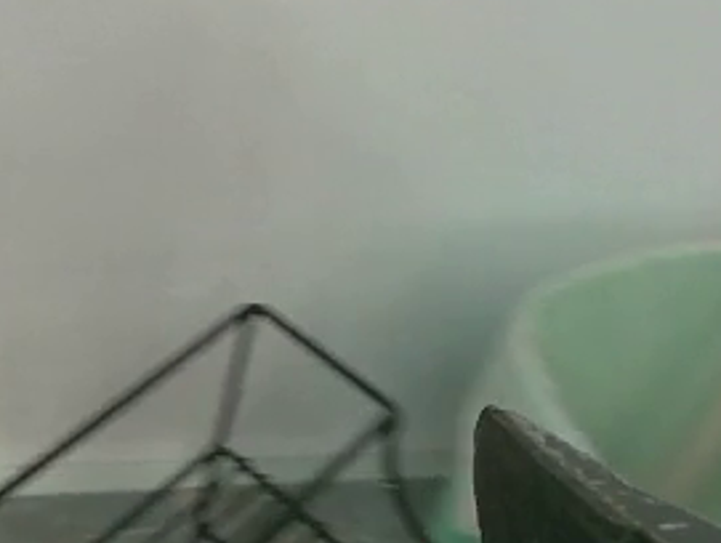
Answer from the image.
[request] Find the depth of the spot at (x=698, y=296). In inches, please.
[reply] 22.2 in
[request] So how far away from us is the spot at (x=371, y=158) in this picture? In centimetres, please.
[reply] 55.2 cm
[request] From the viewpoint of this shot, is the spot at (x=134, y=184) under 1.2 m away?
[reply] yep
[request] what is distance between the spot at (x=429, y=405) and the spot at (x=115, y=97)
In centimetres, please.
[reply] 34.0 cm
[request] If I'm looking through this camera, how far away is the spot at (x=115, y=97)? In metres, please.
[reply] 0.484 m
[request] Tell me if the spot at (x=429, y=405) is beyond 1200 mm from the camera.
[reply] nope
